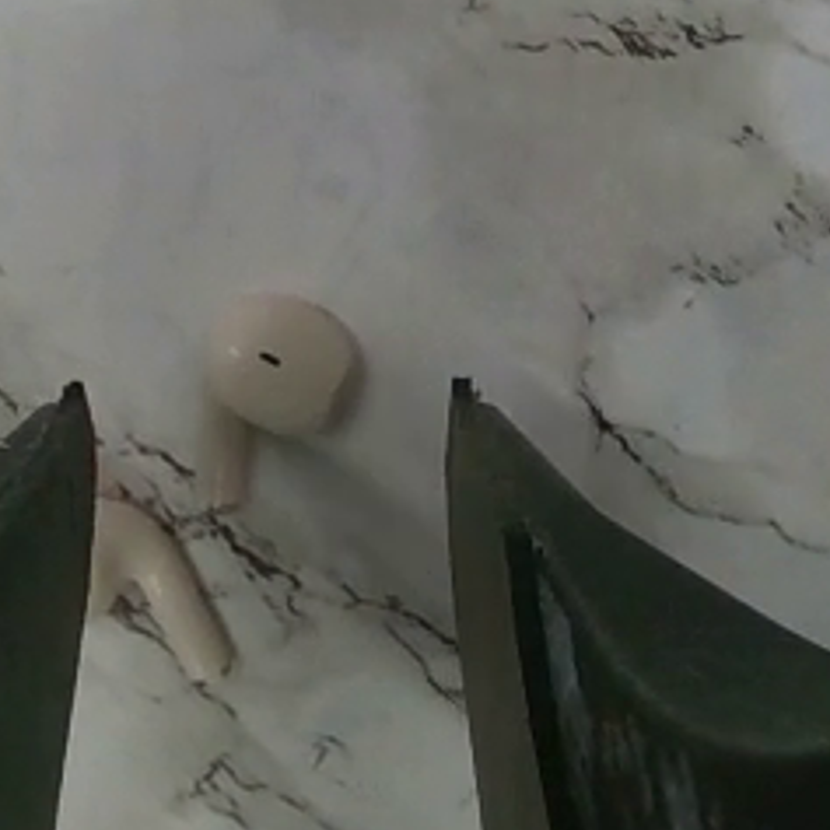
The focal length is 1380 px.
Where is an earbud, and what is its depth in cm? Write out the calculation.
Position in the image: (281, 355)
Edges: (210, 399), (343, 404)
Apparent span = √((343 - 210)² + (404 - 399)²) = 133 px
Actual span ≈ 1.7 cm
Distance = focal length · actual span / apparent span = 1380 · 1.7 / 133 = 17.6 cm
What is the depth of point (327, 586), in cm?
17.8
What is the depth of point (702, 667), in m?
0.08
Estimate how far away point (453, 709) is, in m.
0.18
